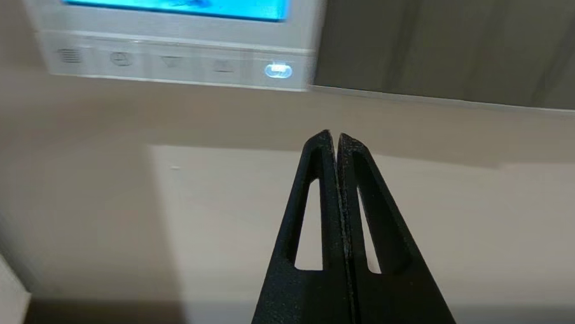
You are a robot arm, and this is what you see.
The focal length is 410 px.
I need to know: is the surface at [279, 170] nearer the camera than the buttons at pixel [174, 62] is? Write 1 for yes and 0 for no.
0
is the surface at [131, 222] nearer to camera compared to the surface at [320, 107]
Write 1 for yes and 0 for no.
0
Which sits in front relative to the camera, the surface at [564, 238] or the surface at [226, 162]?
It looks like the surface at [226, 162] is nearer.
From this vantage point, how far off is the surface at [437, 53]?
Approximately 13.6 centimetres.
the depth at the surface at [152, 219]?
21.8 centimetres from the camera.
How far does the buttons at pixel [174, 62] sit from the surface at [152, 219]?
roughly 10.9 centimetres
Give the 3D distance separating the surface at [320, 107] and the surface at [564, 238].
My estimate is 18.0 centimetres.
